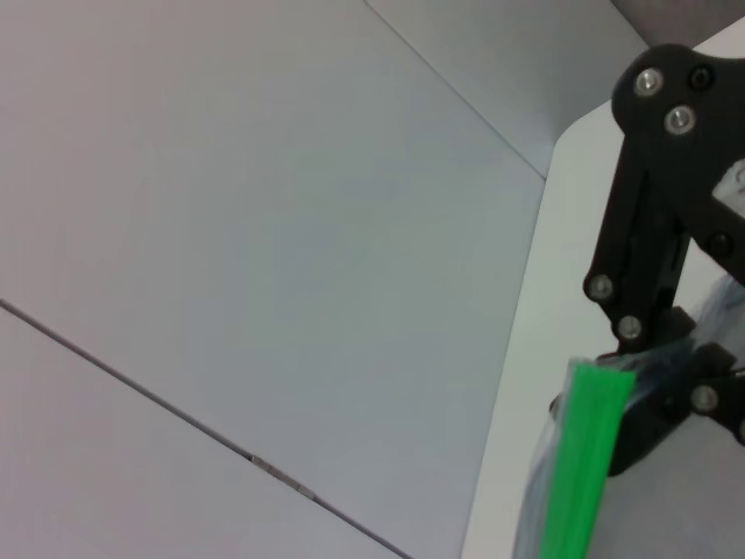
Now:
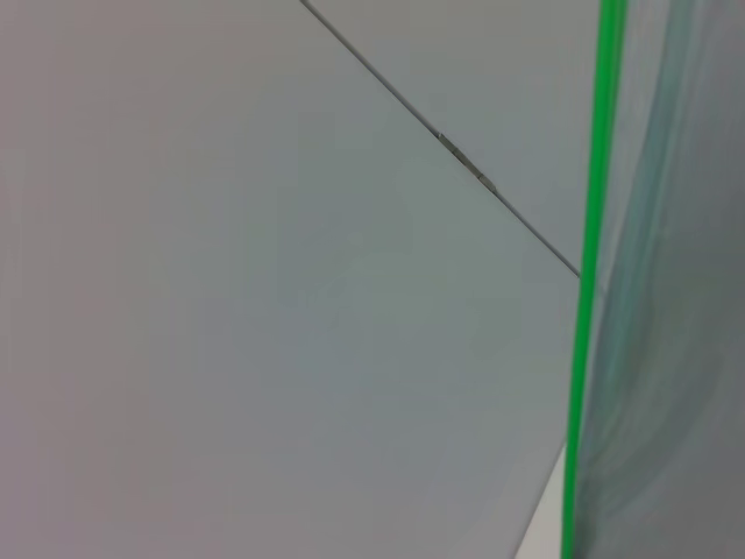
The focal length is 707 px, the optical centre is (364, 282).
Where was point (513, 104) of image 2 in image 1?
[322, 407]
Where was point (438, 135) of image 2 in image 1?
[251, 458]
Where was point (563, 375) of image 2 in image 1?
out of view
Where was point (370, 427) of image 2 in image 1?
out of view
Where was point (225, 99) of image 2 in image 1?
[21, 486]
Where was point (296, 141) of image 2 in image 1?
[102, 507]
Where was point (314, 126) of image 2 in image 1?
[121, 486]
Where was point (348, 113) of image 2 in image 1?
[156, 462]
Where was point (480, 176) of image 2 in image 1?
[297, 487]
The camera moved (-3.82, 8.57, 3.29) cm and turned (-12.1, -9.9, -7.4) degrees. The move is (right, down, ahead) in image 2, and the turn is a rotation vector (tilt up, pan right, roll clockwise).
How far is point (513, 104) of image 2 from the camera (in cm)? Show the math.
Match in image 1: (322, 407)
Lens distortion: small
Without the rotation = (322, 407) rotated by (12.1, 9.9, 7.4) degrees = (438, 258)
Disparity in y = 258 - 104 = 154 px
Pixels from centre = 258 - 282 = -24 px
Depth = (focal length × move down - pixels from centre × move ahead) / disparity = (707 × 8.57 - (-24) × 3.29) / 154 = (6058.99 - (-78.96)) / 154 = 6137.95 / 154 = 39.9 cm
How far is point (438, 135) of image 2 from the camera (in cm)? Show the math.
Match in image 1: (251, 458)
Lens distortion: small
Without the rotation = (251, 458) rotated by (12.1, 9.9, 7.4) degrees = (364, 296)
Disparity in y = 296 - 135 = 161 px
Pixels from centre = 296 - 282 = 14 px
Depth = (focal length × move down - pixels from centre × move ahead) / disparity = (707 × 8.57 - 14 × 3.29) / 161 = (6058.99 - 46.06) / 161 = 6012.93 / 161 = 37.3 cm
